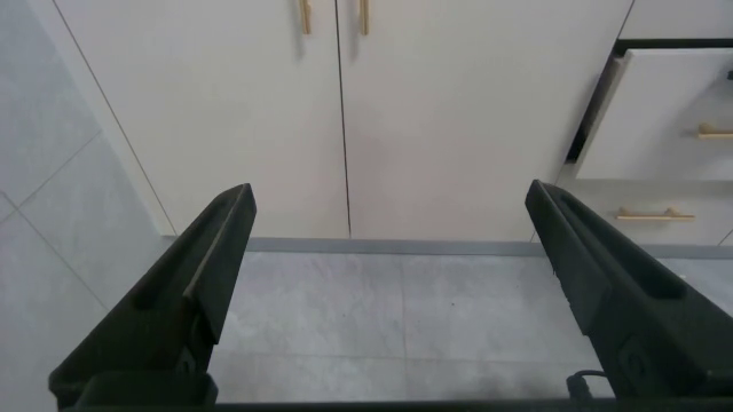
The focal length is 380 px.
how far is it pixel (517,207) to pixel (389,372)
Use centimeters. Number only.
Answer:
43.5
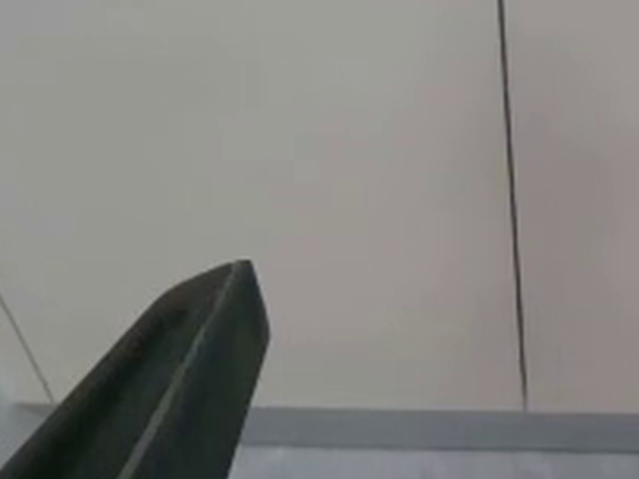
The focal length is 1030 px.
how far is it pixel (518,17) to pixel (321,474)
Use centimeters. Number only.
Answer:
53.4
